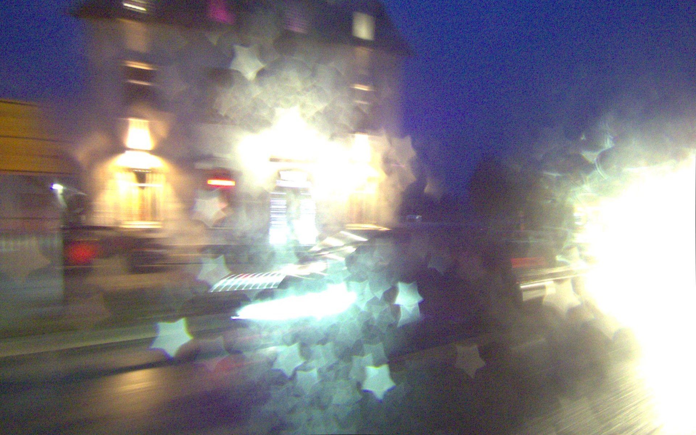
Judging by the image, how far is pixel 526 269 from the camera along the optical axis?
4.71m

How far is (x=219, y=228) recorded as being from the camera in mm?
15298

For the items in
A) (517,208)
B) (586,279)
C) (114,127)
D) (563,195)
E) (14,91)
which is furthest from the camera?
(563,195)

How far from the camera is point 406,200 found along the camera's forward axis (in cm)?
1678

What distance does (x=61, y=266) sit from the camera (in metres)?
4.73

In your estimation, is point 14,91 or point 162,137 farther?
point 162,137

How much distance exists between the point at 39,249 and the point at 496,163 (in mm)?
35245

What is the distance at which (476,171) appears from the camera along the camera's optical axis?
35.5 meters

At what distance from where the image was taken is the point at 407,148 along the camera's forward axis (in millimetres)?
16502

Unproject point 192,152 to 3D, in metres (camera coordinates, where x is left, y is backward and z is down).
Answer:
(6.59, -14.85, -2.70)

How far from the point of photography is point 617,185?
52372 millimetres

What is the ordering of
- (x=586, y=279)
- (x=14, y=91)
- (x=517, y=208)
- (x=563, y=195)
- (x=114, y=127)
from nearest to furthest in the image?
(x=14, y=91) < (x=586, y=279) < (x=114, y=127) < (x=517, y=208) < (x=563, y=195)

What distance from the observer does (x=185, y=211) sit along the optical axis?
590 inches

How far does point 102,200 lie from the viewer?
1427cm

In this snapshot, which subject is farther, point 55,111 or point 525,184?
point 525,184

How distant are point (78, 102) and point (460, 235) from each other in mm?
5334

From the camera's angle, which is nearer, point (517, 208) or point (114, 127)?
point (114, 127)

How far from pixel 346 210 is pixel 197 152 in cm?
677

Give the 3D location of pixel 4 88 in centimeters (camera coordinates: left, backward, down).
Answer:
(429, -442, -157)

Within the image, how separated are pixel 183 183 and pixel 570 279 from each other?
14.1 m

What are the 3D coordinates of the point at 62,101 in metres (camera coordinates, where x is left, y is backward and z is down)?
(3.82, -4.73, -1.51)

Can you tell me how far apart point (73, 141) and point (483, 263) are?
562 cm

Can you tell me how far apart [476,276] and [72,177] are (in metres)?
5.42
